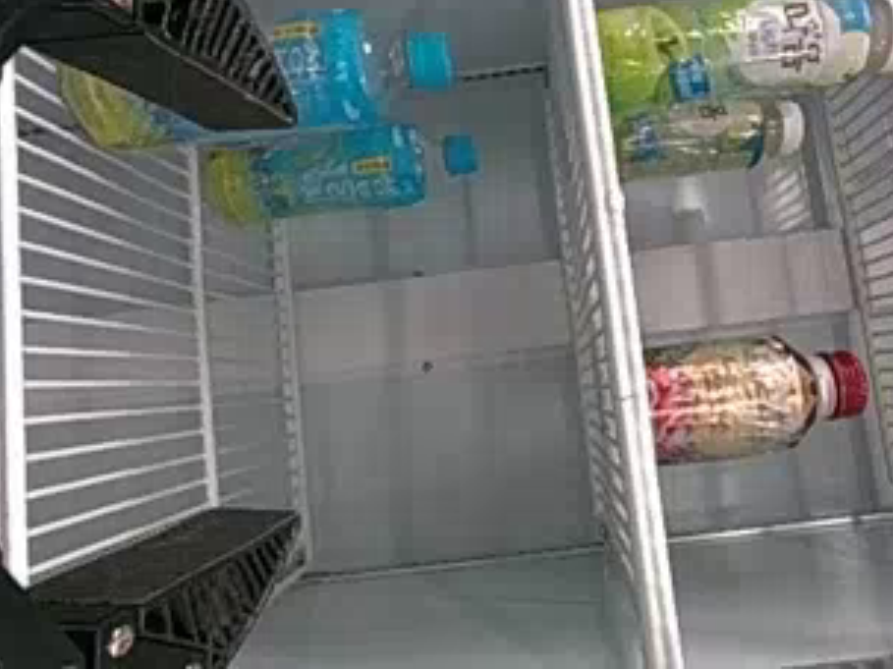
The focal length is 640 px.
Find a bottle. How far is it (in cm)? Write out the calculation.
Position in the image: (741, 396)
Opposite edges: (754, 339), (764, 453)
Apparent size = sqrt((764 - 754)**2 + (453 - 339)**2) = 114 px
Physical size ~ 6.2 cm
Distance = focal length * physical size / apparent size = 640 * 6.2 / 114 = 34.8 cm
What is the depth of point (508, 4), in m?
0.521
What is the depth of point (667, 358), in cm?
34.9
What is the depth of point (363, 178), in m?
0.484
